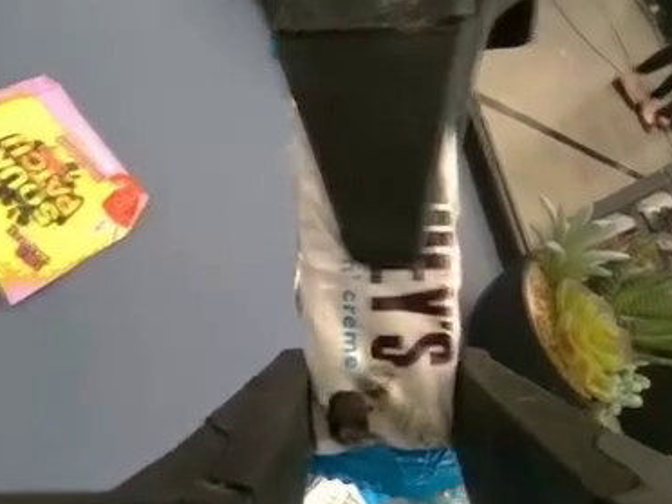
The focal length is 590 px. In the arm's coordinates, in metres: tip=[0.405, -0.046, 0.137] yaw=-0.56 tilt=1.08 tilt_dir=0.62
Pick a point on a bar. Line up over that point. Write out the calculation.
Bar: at (374, 277)
Where the gripper would land: (381, 370)
Gap right in the image: about -0.016 m
Gap up in the image: about 0.005 m
Image right, in the arm's axes = (cos(yaw), sin(yaw)) = (cos(-0.56), sin(-0.56)) = (0.847, -0.531)
Image up, in the arm's axes = (-sin(yaw), cos(yaw)) = (0.531, 0.847)
Move = gap right * image right + gap up * image up = -0.016 * (0.847, -0.531) + 0.005 * (0.531, 0.847) = (-0.011, 0.013) m
Target = tip + move = (0.405, -0.046) + (-0.011, 0.013) = (0.394, -0.033) m
Distance to move = sqrt((-0.011)^2 + 0.013^2) = 0.017 m
Lined up before the move (within 0.02 m)? 0.017 < 0.02, so yes
